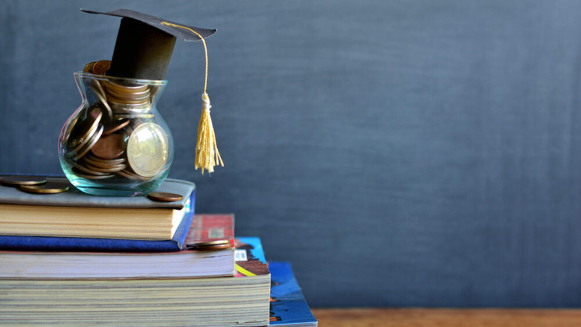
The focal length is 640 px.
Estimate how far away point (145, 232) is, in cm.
26.5
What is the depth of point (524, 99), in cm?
37.4
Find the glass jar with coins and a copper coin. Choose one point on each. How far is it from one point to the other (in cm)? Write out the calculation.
Glass jar with coins: at (115, 136), depth: about 26.7 cm
Copper coin: at (46, 188), depth: about 27.6 cm
Difference across the image: about 3.9 cm
Depth difference = 27.6 - 26.7 = 0.9 cm
Straight-line distance = sqrt(difference across the image^2 + depth difference^2) = sqrt(3.9^2 + 0.9^2) = 4.0 cm
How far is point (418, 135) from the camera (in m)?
0.37
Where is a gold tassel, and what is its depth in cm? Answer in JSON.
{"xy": [205, 125], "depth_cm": 28.1}
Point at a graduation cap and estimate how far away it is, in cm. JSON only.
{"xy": [154, 63], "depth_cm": 27.4}
